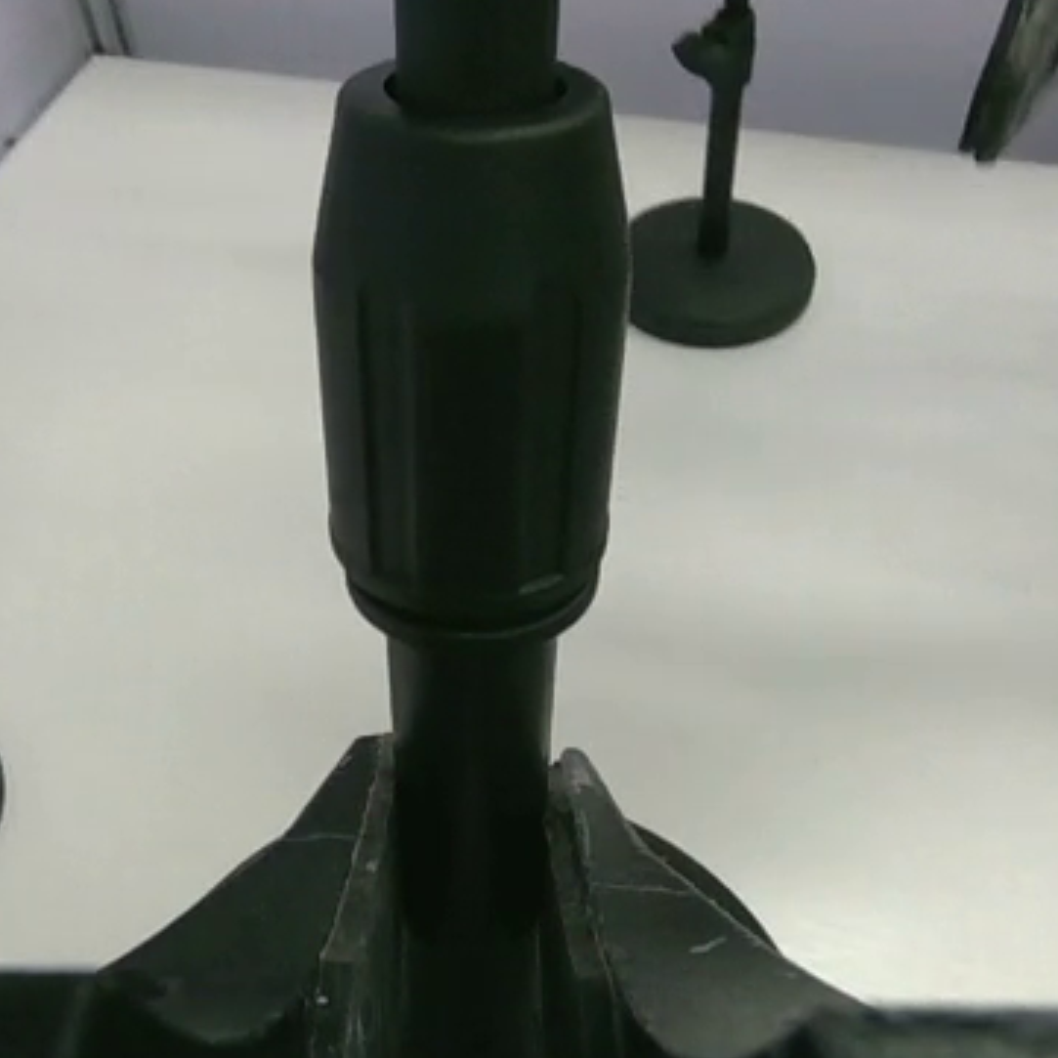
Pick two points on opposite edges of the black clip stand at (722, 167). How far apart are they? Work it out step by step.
Actual span ~ 16.2 cm
Endpoints: (722, 7), (722, 347)
Apparent span = 347 - 7 = 340 px
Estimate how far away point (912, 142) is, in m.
0.75
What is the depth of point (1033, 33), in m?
0.14
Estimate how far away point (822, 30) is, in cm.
71.6
